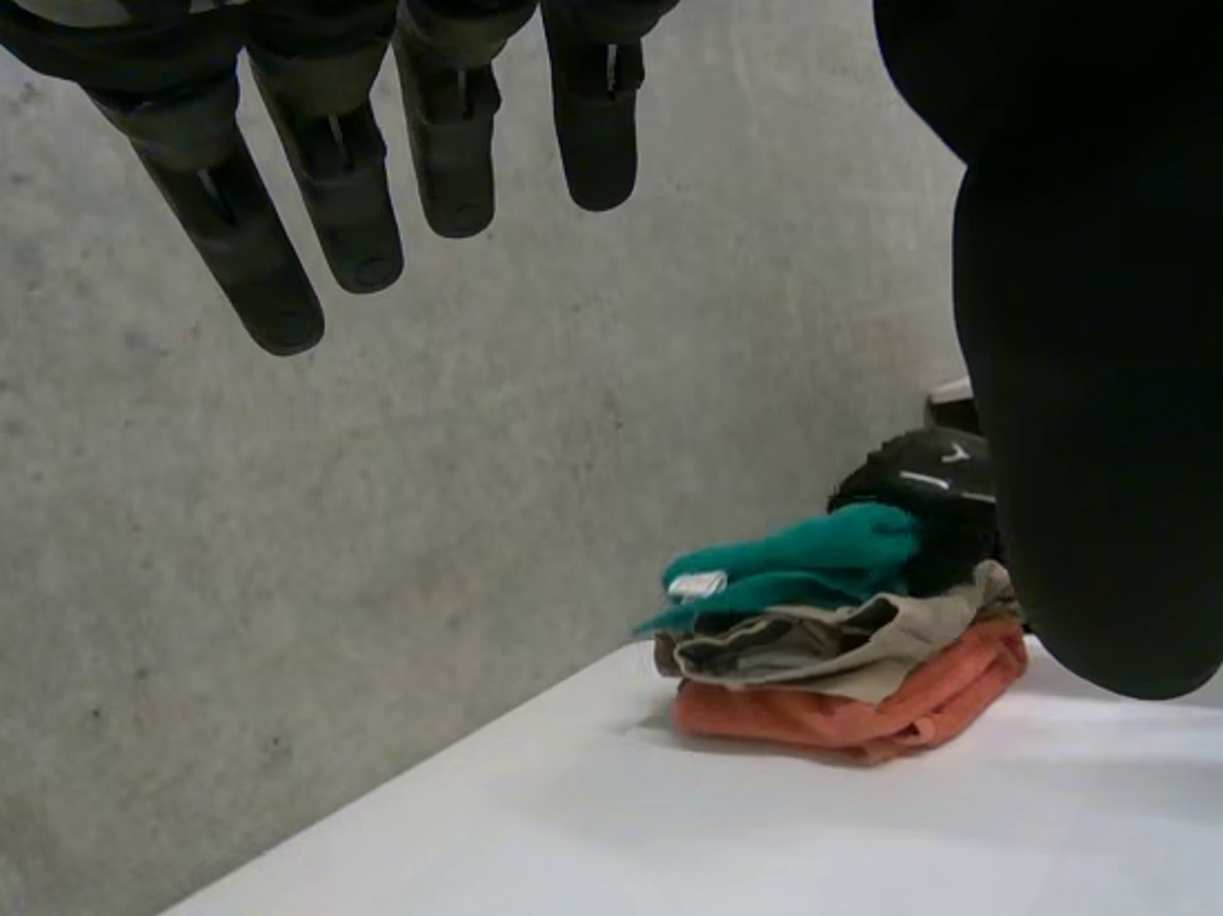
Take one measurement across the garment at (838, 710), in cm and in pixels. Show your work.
True size ≈ 22.7 cm
Edges: (718, 735), (1021, 674)
Size in the image = sqrt((1021 - 718)^2 + (735 - 674)^2) = 309 px
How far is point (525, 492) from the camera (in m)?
0.914
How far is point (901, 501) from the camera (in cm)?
60.9
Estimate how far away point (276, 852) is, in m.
0.674
